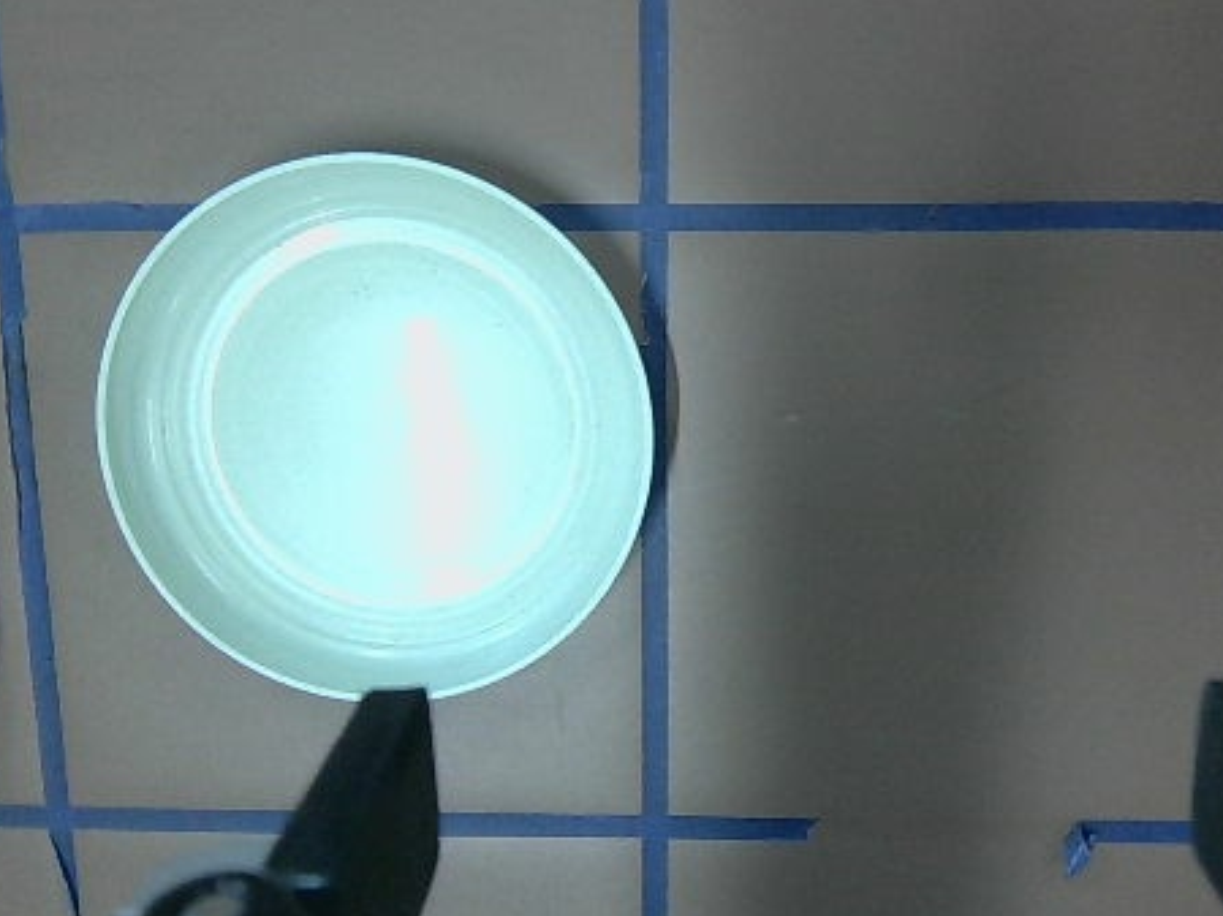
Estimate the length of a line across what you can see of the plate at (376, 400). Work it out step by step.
Real span ≈ 19.7 cm
Edges: (99, 425), (650, 425)
Apparent span = 650 − 99 = 551 px
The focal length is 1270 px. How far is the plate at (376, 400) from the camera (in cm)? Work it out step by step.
Depth = focal length × real span / apparent span = 1270 × 19.7 / 551 = 45.4 cm
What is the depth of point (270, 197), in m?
0.443
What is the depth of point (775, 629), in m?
0.485
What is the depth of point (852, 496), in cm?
47.4
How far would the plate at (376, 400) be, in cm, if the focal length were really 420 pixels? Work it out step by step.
Depth = focal length × real span / apparent span = 420 × 19.7 / 551 = 15.0 cm
